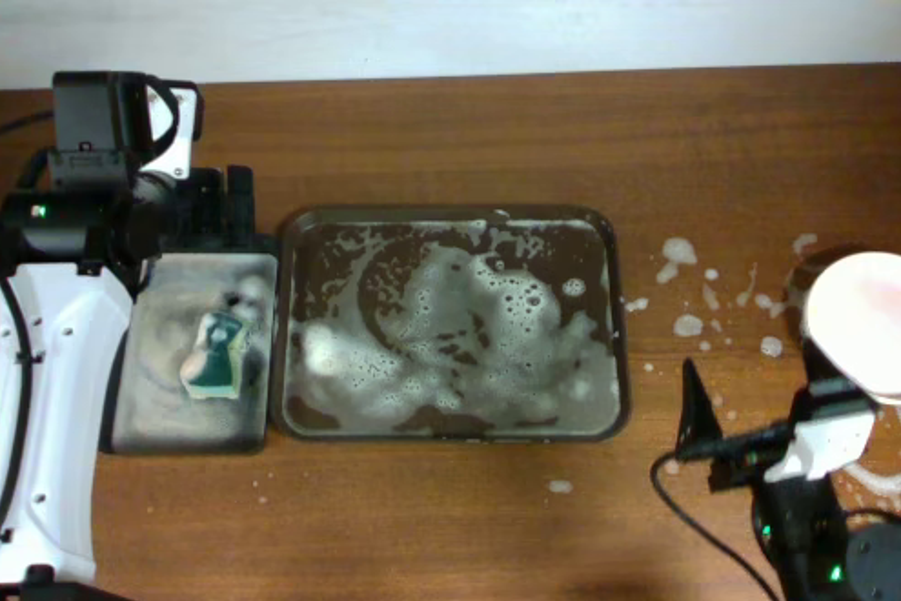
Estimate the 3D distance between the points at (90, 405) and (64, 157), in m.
0.174
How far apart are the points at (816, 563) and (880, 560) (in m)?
0.048
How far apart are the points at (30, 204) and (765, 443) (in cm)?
51.7
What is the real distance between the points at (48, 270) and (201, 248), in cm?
20.5
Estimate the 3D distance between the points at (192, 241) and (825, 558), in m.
0.519
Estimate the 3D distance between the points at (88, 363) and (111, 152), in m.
0.150
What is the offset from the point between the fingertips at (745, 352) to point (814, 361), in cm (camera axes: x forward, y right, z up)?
-1.3, 5.0, -0.7
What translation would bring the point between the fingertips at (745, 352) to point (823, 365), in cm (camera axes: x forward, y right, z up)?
-2.6, 5.1, -0.9
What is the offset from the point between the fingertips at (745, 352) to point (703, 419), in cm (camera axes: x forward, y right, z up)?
-5.1, -5.0, -4.8
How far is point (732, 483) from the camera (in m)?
0.633
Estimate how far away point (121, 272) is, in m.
0.505
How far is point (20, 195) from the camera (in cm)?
50.5
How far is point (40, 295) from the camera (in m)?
0.470
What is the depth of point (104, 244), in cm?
48.3
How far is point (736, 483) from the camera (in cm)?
63.6
